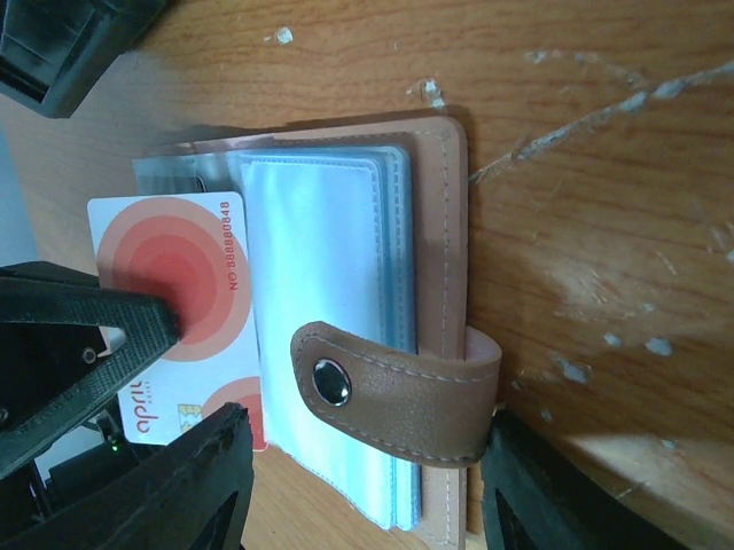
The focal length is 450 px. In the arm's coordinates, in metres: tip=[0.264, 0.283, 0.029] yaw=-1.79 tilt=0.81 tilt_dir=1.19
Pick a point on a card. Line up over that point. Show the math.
Card: at (172, 246)
Where the gripper would land: (373, 425)
Error right in the picture ≈ -0.080 m
Error up in the picture ≈ 0.024 m
Picture right, in the arm's axes = (cos(yaw), sin(yaw)) = (cos(-1.79), sin(-1.79)) = (-0.217, -0.976)
Picture up, in the arm's axes = (-sin(yaw), cos(yaw)) = (0.976, -0.217)
Move = error right × picture right + error up × picture up = -0.080 × (-0.217, -0.976) + 0.024 × (0.976, -0.217) = (0.041, 0.073) m
New position = tip + move = (0.264, 0.283) + (0.041, 0.073) = (0.305, 0.356) m
Distance to move = √(0.041² + 0.073²) = 0.084 m
Lined up before moving (within 0.02 m)? 0.084 ≥ 0.02, so no
